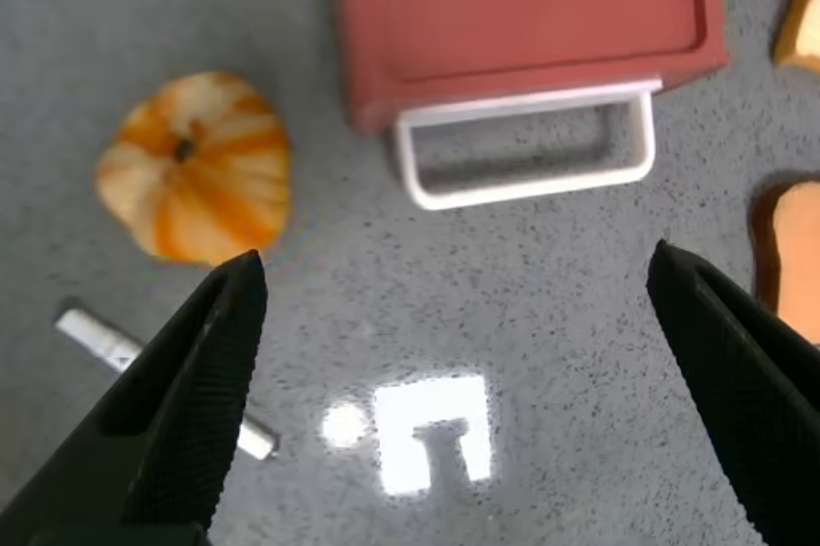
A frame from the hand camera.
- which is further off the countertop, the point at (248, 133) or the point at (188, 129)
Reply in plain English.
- It's the point at (248, 133).
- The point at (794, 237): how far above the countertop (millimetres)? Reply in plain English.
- Its height is 23 mm.
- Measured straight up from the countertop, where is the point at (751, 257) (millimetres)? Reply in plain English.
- It's 0 mm up.
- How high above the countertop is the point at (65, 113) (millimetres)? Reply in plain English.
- Its height is 0 mm.
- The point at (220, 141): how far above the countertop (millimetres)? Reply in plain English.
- It's 41 mm up.
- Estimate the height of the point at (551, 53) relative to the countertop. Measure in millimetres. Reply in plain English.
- Its height is 75 mm.
